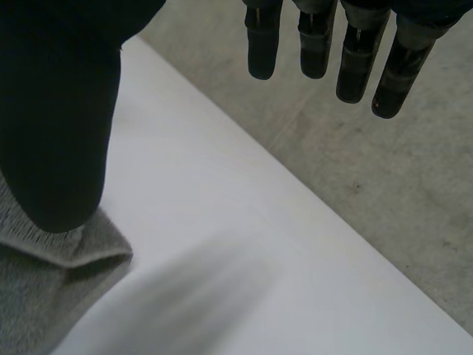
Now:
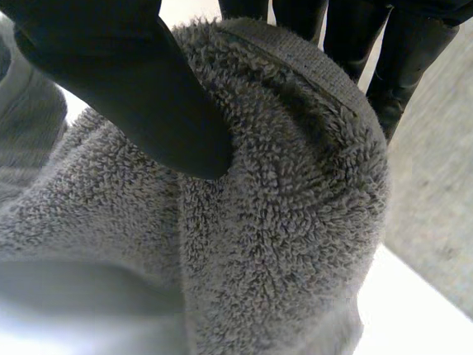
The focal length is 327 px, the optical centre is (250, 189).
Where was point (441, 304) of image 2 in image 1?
[346, 232]
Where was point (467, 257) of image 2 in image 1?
[371, 191]
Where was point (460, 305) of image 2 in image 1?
[363, 232]
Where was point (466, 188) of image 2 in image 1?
[373, 130]
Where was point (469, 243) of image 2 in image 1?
[372, 179]
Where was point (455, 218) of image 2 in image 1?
[363, 157]
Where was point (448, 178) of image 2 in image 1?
[359, 121]
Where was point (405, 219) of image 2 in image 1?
[322, 158]
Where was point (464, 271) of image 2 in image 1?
[367, 203]
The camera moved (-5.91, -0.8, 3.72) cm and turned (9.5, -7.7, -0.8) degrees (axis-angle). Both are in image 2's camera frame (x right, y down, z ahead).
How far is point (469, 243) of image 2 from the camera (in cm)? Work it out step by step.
Match in image 1: (372, 179)
Lens distortion: small
Corrected for the turn = (372, 179) rotated by (-9.5, 7.7, 0.8) degrees = (426, 237)
Disparity in x = 426 - 469 = -43 px
Pixels from centre = 426 - 250 = 176 px
Depth = (focal length · move right - pixels from centre · move ahead) / disparity = (327 · (-5.91) - 176 · 3.72) / (-43) = (-1932.57 - 654.72) / (-43) = -2587.29 / (-43) = 60.2 cm
